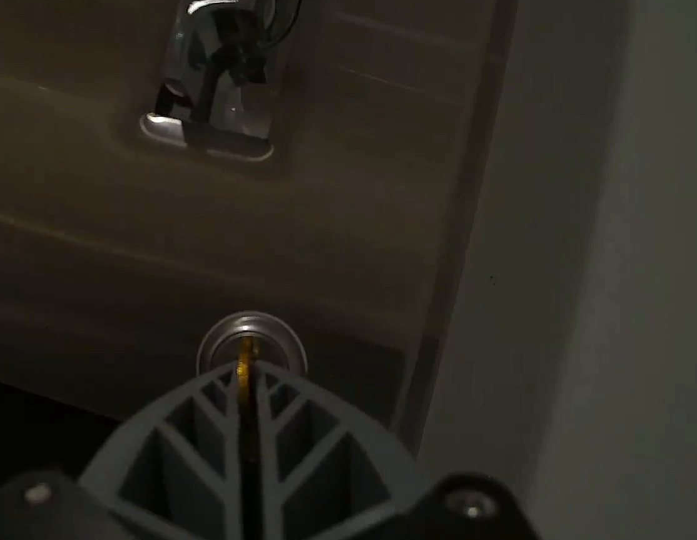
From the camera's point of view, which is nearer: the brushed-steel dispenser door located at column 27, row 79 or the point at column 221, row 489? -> point at column 221, row 489
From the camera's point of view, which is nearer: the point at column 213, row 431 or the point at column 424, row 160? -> point at column 213, row 431
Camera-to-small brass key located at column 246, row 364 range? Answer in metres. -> 0.125
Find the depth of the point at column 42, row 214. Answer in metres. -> 0.135
